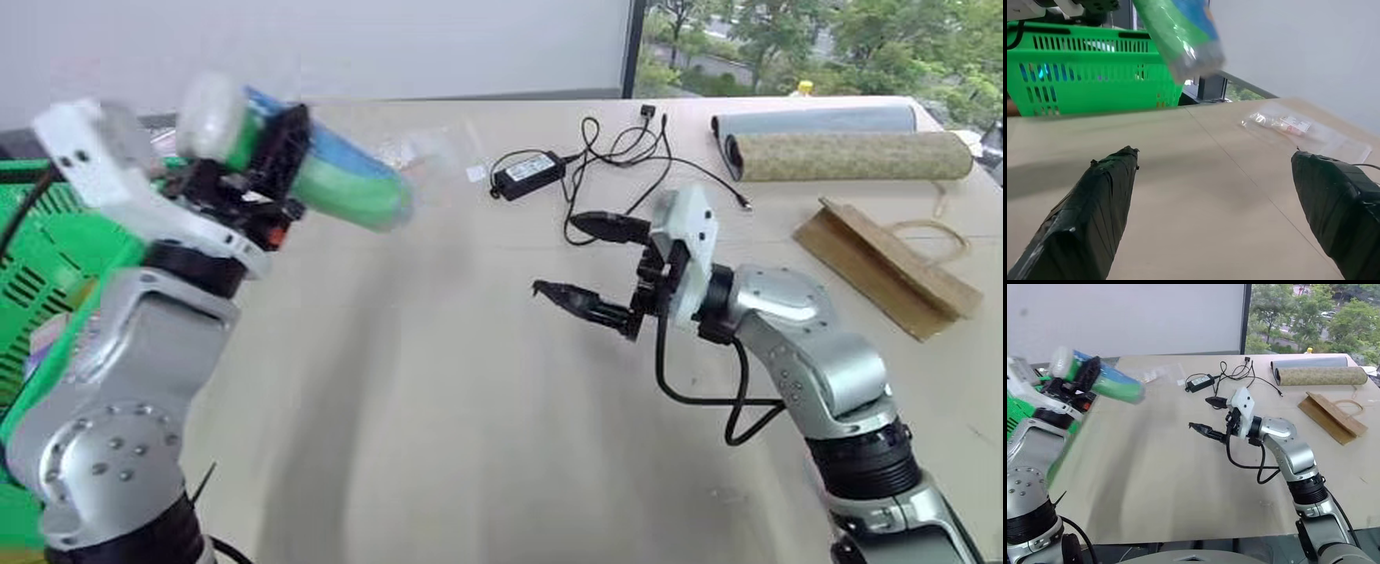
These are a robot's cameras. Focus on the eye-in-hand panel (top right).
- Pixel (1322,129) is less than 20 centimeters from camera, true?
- no
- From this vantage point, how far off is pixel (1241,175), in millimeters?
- about 328 millimeters
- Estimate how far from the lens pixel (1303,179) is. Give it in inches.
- about 3.5 inches
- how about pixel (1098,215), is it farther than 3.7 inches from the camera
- no
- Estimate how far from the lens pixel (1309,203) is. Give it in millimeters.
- about 85 millimeters
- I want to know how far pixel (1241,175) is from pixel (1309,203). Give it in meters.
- about 0.246 meters
